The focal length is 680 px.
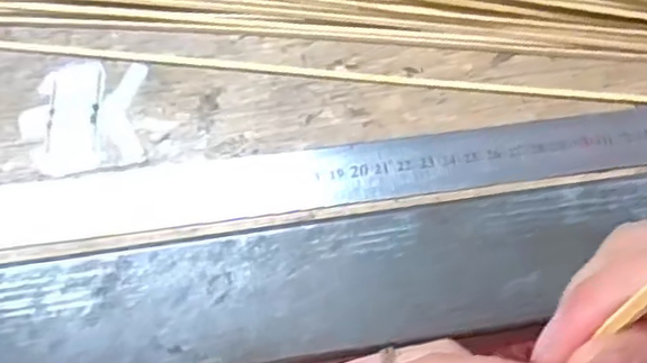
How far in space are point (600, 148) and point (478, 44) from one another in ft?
0.255

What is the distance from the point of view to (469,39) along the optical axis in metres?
0.316

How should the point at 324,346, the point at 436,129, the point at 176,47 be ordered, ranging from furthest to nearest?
the point at 176,47 → the point at 436,129 → the point at 324,346

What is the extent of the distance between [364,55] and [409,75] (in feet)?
0.079

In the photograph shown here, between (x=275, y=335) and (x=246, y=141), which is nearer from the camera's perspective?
(x=275, y=335)

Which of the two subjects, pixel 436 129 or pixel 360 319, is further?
pixel 436 129

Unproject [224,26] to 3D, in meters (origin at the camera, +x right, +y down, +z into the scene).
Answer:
(-0.044, -0.075, 0.343)

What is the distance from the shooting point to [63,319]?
0.305 m

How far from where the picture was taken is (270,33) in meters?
0.339

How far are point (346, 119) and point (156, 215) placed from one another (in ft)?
0.294

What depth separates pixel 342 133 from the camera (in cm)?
31.6

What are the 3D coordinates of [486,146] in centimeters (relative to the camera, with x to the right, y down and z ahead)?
(7.4, -1.6, 29.9)

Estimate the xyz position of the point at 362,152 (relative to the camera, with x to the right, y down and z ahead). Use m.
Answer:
(0.019, -0.013, 0.311)

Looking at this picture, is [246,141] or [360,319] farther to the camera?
[246,141]

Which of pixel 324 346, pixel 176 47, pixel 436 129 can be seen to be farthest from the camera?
pixel 176 47

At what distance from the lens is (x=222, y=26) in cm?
34.4

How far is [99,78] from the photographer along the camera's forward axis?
1.144ft

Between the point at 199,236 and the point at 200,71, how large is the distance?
0.082 metres

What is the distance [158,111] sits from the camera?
335 millimetres

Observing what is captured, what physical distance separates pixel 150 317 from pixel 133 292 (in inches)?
0.50

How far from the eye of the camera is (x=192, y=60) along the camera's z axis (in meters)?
0.342

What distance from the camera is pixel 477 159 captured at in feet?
0.975

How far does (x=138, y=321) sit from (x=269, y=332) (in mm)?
54
